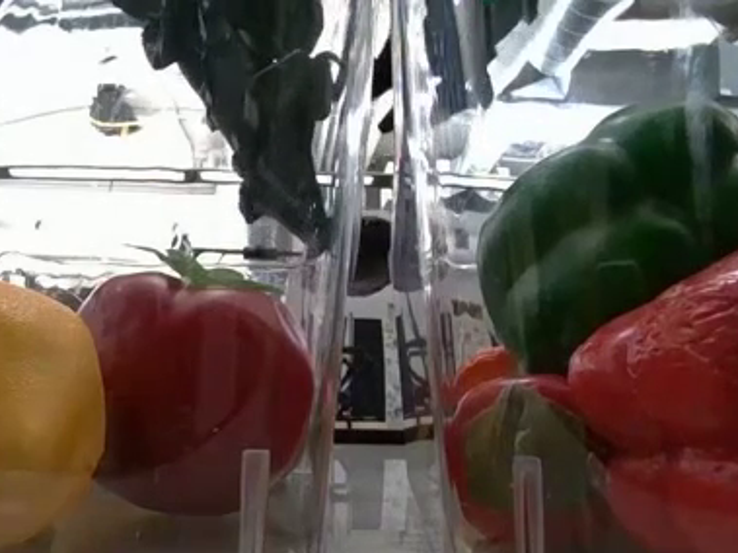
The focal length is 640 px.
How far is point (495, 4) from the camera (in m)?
0.48
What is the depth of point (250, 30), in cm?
50.3
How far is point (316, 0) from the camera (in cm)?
50.4
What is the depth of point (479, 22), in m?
0.48
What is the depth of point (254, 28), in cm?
49.8
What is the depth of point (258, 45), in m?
0.51
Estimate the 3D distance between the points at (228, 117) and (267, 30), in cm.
8.3
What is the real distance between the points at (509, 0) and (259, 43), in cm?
19.2
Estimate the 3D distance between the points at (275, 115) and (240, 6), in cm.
12.4
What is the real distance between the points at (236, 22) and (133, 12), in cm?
8.3
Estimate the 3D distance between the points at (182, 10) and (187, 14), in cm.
0.6
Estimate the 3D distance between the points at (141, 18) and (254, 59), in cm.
11.2
